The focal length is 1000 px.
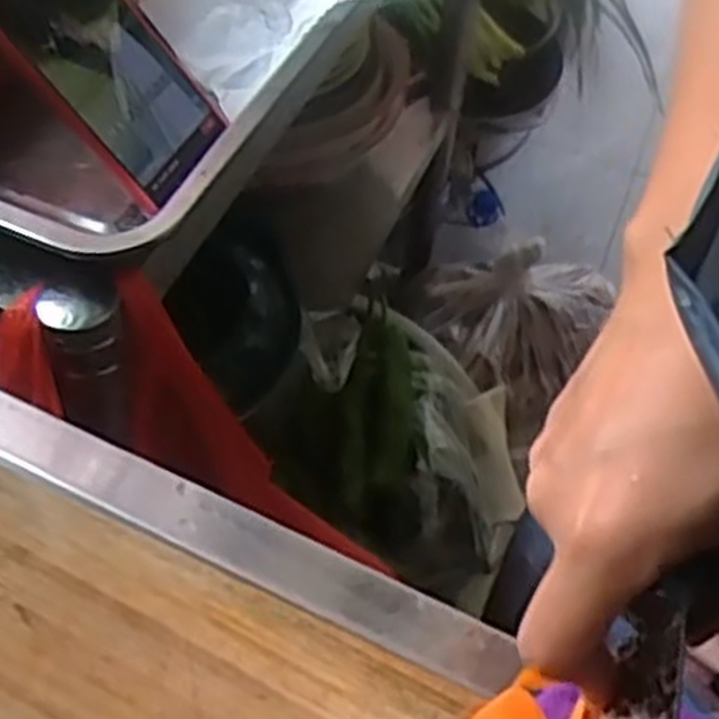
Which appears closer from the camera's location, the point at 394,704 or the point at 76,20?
the point at 394,704

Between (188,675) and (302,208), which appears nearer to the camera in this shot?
(188,675)

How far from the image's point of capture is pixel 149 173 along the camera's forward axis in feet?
1.610

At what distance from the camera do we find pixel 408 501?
0.806 m

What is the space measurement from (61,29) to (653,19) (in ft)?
5.075

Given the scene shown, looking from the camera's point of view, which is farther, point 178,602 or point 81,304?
point 81,304

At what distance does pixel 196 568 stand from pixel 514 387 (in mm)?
773

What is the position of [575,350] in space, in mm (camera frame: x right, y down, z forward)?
(235, -11, 1114)

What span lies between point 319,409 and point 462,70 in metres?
0.477

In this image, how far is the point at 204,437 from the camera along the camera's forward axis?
55.1 centimetres

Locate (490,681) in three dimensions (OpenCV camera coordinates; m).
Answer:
(0.047, 0.117, 0.381)

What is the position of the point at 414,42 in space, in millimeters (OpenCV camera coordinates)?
(57, -327, 1017)

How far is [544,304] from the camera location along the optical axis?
1096 millimetres

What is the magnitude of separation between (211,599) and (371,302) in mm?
631

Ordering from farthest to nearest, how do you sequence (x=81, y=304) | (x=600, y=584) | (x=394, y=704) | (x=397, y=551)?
(x=397, y=551) → (x=81, y=304) → (x=394, y=704) → (x=600, y=584)

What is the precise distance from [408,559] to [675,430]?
56.6 cm

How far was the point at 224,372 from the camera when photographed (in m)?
0.679

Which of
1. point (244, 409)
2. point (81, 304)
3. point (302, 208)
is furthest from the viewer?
point (302, 208)

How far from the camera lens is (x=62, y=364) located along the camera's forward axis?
46.4cm

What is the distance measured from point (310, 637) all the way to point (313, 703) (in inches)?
0.90

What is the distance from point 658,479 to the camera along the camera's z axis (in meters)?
0.263

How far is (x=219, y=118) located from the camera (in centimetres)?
52.9

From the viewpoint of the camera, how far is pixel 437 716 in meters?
0.348
